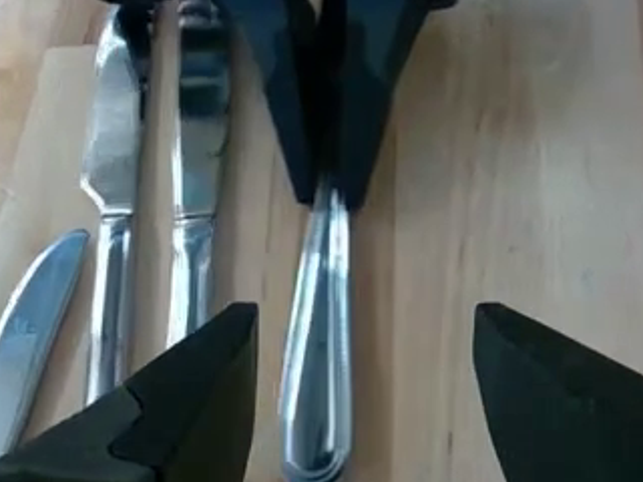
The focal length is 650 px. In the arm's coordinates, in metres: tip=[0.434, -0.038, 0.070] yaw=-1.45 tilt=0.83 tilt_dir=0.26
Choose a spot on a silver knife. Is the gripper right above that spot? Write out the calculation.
Silver knife: pixel (1, 396)
Where the gripper would land: (392, 413)
Offset right in the picture ≈ -0.113 m
Offset up in the picture ≈ 0.007 m
Picture right, in the arm's axes = (cos(yaw), sin(yaw)) = (cos(-1.45), sin(-1.45)) = (0.121, -0.993)
Picture up, in the arm's axes = (-sin(yaw), cos(yaw)) = (0.993, 0.121)
Move = offset right × picture right + offset up × picture up = -0.113 × (0.121, -0.993) + 0.007 × (0.993, 0.121) = (-0.007, 0.113) m
Target = tip + move = (0.434, -0.038) + (-0.007, 0.113) = (0.427, 0.075) m
Length of the move = √((-0.007)² + 0.113²) = 0.113 m
Lined up (within 0.02 m)? 0.113 ≥ 0.02, so no
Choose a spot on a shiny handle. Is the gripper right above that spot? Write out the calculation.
Shiny handle: pixel (314, 376)
Where the gripper would land: (392, 413)
Offset right in the picture ≈ -0.021 m
Offset up in the picture ≈ 0.010 m
Picture right, in the arm's axes = (cos(yaw), sin(yaw)) = (cos(-1.45), sin(-1.45)) = (0.121, -0.993)
Picture up, in the arm's axes = (-sin(yaw), cos(yaw)) = (0.993, 0.121)
Move = offset right × picture right + offset up × picture up = -0.021 × (0.121, -0.993) + 0.010 × (0.993, 0.121) = (0.007, 0.022) m
Target = tip + move = (0.434, -0.038) + (0.007, 0.022) = (0.441, -0.016) m
Length of the move = √(0.007² + 0.022²) = 0.023 m
Lined up (within 0.02 m)? 0.023 ≥ 0.02, so no
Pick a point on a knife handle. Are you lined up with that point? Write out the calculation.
Knife handle: pixel (113, 264)
Where the gripper would land: (392, 413)
Offset right in the picture ≈ -0.084 m
Offset up in the picture ≈ 0.046 m
Picture right, in the arm's axes = (cos(yaw), sin(yaw)) = (cos(-1.45), sin(-1.45)) = (0.121, -0.993)
Picture up, in the arm's axes = (-sin(yaw), cos(yaw)) = (0.993, 0.121)
Move = offset right × picture right + offset up × picture up = -0.084 × (0.121, -0.993) + 0.046 × (0.993, 0.121) = (0.036, 0.089) m
Target = tip + move = (0.434, -0.038) + (0.036, 0.089) = (0.470, 0.051) m
Length of the move = √(0.036² + 0.089²) = 0.096 m
Lined up (within 0.02 m)? 0.096 ≥ 0.02, so no
